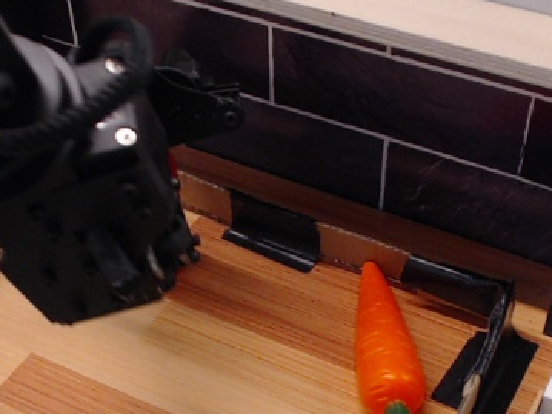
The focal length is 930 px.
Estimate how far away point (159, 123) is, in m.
0.39
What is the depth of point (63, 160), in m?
0.22
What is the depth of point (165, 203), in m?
0.25
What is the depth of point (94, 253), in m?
0.26
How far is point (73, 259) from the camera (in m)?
0.26
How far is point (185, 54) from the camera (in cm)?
41.4
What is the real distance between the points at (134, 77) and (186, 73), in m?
0.06
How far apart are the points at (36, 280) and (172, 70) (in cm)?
16.4
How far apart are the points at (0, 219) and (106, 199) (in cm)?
2.7
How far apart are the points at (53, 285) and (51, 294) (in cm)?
0.5
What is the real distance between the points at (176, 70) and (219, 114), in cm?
3.1
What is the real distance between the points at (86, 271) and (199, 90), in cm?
15.2
